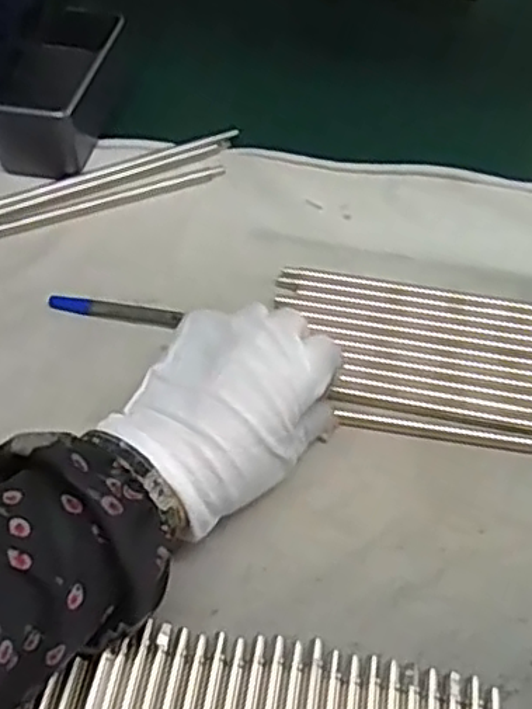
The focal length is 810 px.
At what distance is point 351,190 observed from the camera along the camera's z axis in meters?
0.527

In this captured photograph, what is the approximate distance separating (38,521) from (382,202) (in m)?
0.320

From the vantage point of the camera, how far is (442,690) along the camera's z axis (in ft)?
1.057

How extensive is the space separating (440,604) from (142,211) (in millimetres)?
305

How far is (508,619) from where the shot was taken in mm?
344

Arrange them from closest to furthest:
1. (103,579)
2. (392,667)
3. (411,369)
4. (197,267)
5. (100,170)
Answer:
(103,579) < (392,667) < (411,369) < (197,267) < (100,170)

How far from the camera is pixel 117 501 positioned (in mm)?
297

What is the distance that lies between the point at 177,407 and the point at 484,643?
16.3 cm

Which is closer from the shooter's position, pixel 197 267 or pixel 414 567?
pixel 414 567

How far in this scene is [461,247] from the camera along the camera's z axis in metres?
0.494

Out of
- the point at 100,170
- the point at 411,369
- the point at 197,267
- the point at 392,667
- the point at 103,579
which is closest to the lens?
the point at 103,579

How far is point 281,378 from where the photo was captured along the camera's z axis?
0.355 meters

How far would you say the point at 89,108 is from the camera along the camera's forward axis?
2.641 ft

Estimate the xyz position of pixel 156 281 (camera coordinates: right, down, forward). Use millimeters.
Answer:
(-64, -42, 474)

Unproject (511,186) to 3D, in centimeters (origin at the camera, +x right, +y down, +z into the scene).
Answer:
(16.2, -11.1, 53.2)

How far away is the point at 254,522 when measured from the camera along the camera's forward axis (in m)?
0.374

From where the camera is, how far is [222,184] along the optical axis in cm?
53.3

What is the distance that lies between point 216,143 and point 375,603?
33.1 centimetres

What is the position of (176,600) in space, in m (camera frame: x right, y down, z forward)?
(-0.038, 0.105, 0.347)

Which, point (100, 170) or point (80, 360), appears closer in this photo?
point (80, 360)

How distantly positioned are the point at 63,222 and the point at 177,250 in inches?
3.12

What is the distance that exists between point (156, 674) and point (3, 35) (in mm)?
376

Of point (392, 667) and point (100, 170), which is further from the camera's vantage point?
point (100, 170)
